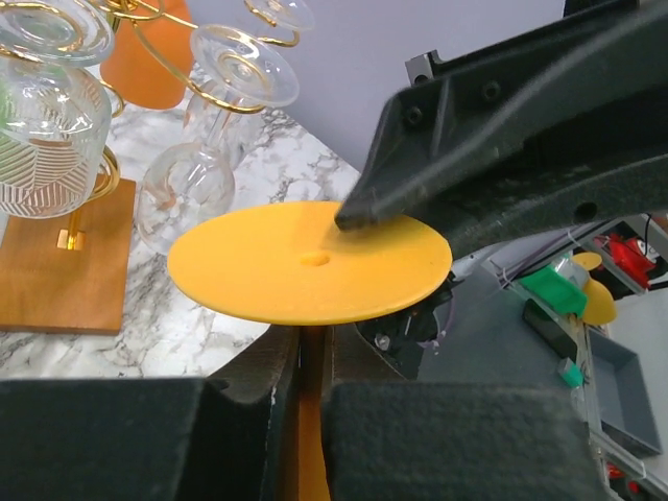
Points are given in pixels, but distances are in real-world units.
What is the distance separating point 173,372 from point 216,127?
0.31 meters

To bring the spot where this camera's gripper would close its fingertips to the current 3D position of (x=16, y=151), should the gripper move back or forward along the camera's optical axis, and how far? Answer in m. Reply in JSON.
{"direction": "forward", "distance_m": 0.054}

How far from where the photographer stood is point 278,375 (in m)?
0.08

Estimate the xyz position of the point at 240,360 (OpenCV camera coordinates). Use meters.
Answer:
(-0.021, 0.023, 0.089)

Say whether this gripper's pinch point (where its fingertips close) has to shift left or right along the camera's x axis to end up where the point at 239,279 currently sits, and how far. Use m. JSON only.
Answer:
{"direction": "left", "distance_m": 0.017}

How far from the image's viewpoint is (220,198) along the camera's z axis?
32.2 cm

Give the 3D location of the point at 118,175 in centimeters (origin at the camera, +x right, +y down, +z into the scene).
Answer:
(-21.2, -7.7, 39.2)

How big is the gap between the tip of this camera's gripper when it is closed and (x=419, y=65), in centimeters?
10.5

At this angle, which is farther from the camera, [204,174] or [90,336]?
[90,336]

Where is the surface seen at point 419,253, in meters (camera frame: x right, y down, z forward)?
(0.022, -0.001, 0.111)

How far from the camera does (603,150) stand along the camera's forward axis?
0.464ft

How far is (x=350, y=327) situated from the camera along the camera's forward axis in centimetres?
11.2

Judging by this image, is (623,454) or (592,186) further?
(623,454)

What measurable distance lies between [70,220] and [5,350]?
0.480 feet

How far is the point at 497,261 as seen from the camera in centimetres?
94.7

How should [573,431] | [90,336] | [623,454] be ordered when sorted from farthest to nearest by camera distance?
[623,454] → [90,336] → [573,431]

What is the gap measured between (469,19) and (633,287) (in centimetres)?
110.2

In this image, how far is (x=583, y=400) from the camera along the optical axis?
0.86 metres

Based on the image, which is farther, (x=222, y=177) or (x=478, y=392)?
(x=222, y=177)

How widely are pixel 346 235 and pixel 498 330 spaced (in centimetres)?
80.3

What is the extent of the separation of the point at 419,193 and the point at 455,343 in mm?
681

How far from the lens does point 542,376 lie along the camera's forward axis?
840 millimetres

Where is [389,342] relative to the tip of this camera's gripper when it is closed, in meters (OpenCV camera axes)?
(0.091, 0.122, 0.510)

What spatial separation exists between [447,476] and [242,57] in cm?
26.5

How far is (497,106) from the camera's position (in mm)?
131

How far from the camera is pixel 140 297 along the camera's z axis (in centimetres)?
49.0

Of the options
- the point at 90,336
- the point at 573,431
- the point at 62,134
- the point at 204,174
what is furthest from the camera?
the point at 90,336
